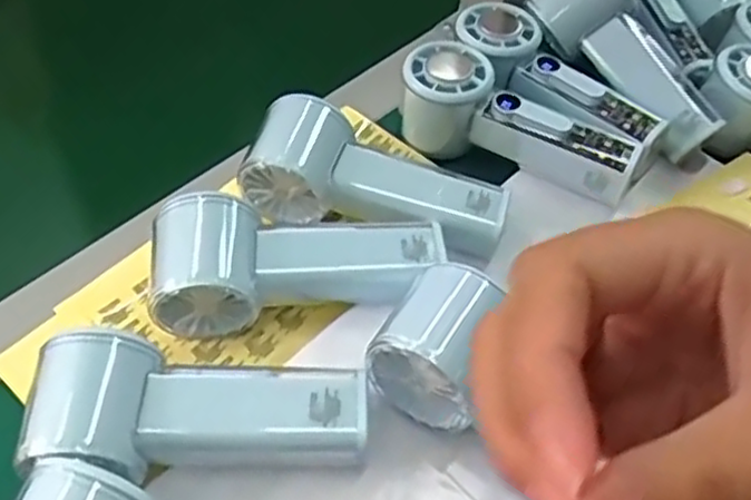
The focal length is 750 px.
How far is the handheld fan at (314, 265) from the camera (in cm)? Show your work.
Opposite edges: (151, 261), (444, 261)
Physical size ≈ 15.4 cm
Apparent size = 444 − 151 = 293 px
Distance from the camera = focal length × physical size ÷ apparent size = 750 × 15.4 ÷ 293 = 39.4 cm
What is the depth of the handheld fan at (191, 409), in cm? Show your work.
Opposite edges: (28, 398), (368, 431)
Physical size ≈ 15.5 cm
Apparent size = √((368 − 28)² + (431 − 398)²) = 342 px
Distance from the camera = focal length × physical size ÷ apparent size = 750 × 15.5 ÷ 342 = 34.0 cm
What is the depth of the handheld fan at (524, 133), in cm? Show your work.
Opposite edges: (401, 74), (620, 199)
Physical size ≈ 15.9 cm
Apparent size = √((620 − 401)² + (199 − 74)²) = 252 px
Distance from the camera = focal length × physical size ÷ apparent size = 750 × 15.9 ÷ 252 = 47.3 cm
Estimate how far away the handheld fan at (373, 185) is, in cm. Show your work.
Opposite edges: (255, 141), (491, 257)
Physical size ≈ 15.3 cm
Apparent size = √((491 − 255)² + (257 − 141)²) = 263 px
Distance from the camera = focal length × physical size ÷ apparent size = 750 × 15.3 ÷ 263 = 43.6 cm
